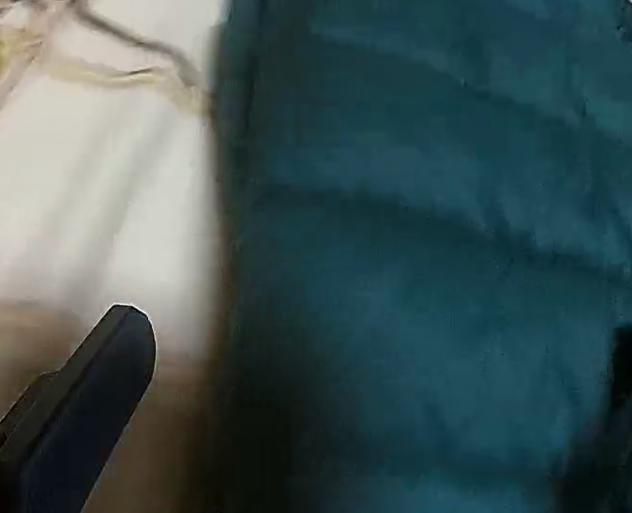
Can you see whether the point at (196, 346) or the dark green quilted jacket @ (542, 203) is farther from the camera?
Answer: point at (196, 346)
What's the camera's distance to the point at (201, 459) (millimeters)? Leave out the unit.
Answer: 145
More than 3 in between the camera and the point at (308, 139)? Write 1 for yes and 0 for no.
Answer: 1
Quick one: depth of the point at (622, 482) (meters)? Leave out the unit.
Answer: 0.10
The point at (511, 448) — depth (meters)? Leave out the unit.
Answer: 0.10
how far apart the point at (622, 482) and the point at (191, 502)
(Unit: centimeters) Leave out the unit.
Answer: 10
